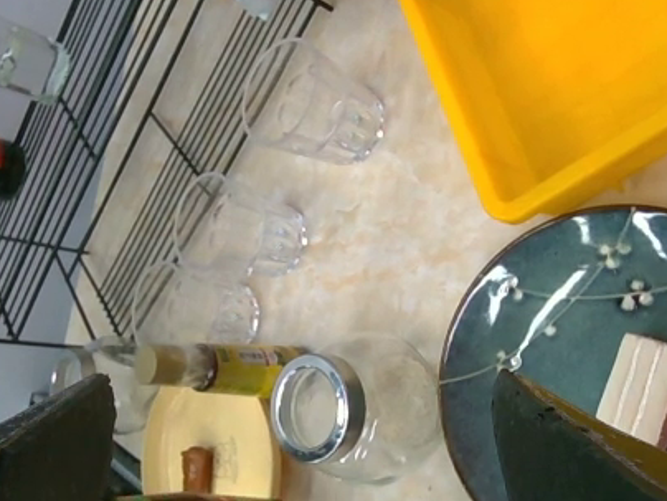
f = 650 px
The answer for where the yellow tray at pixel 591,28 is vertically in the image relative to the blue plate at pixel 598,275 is up.
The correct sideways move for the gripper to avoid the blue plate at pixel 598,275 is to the left.
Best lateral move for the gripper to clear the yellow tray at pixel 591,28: left.
